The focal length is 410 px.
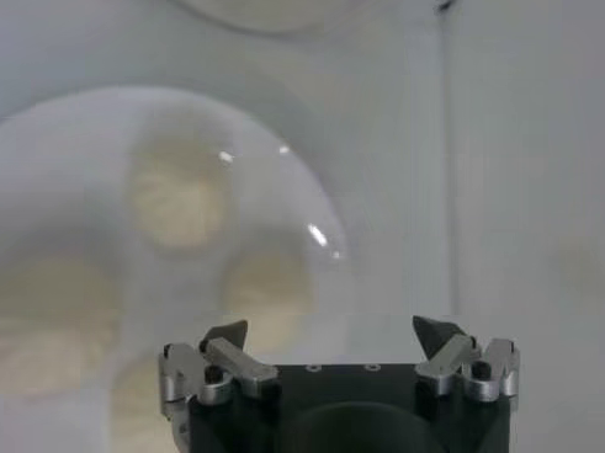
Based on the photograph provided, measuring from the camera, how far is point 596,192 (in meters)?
0.397

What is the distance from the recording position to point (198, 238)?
0.319m

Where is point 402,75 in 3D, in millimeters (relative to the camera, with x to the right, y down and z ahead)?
(118, -178, 478)

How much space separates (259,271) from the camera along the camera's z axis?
0.344 meters

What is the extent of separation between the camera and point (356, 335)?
0.399m

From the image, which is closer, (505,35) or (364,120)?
(364,120)

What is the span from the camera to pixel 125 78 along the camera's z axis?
306 mm

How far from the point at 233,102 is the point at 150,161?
95mm

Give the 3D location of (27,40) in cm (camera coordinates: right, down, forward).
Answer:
(-18.2, -12.4, 27.5)

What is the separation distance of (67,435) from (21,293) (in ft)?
0.308

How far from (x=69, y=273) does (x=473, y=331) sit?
1.410ft

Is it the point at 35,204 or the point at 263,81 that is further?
the point at 263,81

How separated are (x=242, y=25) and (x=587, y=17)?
0.361 m

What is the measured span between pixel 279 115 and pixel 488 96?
286 mm

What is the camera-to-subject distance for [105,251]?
0.281 m

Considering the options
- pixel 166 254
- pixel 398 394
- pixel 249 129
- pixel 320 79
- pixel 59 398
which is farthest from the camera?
pixel 320 79

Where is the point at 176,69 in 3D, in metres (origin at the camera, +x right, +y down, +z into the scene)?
(-0.100, -0.125, 0.328)

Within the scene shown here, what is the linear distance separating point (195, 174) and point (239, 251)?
0.071 metres

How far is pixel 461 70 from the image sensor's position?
529 millimetres

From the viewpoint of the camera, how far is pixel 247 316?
1.098 ft

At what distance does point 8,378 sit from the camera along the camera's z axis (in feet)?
0.792

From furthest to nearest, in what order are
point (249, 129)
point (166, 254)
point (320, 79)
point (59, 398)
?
point (320, 79) → point (249, 129) → point (166, 254) → point (59, 398)

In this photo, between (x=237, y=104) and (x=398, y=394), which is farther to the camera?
(x=237, y=104)
